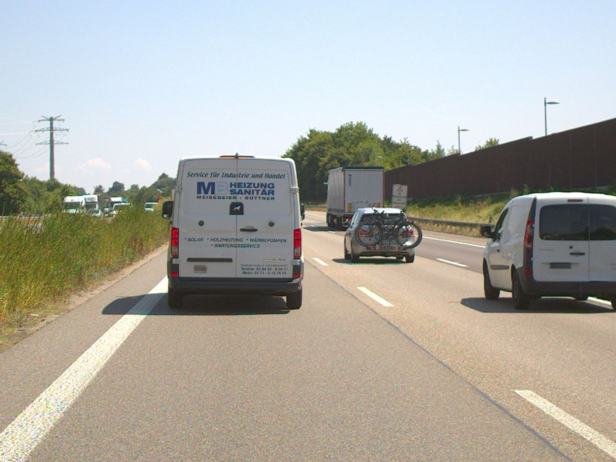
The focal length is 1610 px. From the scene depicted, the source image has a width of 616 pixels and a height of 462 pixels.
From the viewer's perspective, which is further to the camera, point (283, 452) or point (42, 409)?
point (42, 409)

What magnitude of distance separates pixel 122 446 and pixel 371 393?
11.5 ft

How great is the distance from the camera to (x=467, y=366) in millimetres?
15896

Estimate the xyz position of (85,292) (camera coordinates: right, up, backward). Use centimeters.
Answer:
(-388, -107, -2799)

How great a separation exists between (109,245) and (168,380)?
66.9ft

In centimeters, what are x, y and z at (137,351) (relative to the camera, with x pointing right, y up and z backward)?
(-179, -126, -1688)

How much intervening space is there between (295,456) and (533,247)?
48.9 ft

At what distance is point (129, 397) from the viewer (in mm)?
12849

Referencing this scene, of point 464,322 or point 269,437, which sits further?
point 464,322

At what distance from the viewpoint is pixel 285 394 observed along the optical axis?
13193mm

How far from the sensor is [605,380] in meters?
14.6

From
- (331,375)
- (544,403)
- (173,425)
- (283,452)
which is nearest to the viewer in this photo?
(283,452)

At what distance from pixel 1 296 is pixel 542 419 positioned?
920 centimetres

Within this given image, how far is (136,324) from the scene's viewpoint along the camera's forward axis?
2065 cm

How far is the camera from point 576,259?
23.5 meters

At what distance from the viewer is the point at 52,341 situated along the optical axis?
59.7ft

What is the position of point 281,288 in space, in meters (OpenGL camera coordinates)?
(-0.37, -0.78, -22.21)

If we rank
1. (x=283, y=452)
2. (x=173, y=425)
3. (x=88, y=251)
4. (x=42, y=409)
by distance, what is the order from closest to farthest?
(x=283, y=452) → (x=173, y=425) → (x=42, y=409) → (x=88, y=251)

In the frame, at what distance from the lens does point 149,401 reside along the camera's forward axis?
12584 millimetres

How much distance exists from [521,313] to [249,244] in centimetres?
440

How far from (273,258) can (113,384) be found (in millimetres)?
8671

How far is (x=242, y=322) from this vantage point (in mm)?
21127
